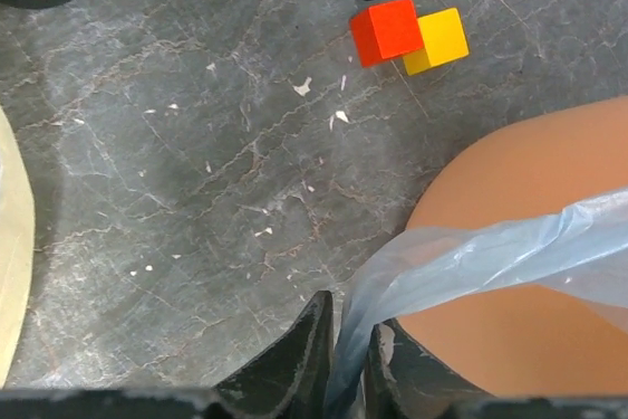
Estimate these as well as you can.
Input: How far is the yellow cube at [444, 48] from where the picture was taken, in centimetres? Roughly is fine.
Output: approximately 25 cm
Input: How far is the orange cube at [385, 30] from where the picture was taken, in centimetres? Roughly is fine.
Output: approximately 24 cm
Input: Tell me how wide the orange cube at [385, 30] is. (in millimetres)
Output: approximately 33 mm
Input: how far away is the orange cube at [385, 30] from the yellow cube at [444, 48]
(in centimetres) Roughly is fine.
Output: approximately 3 cm
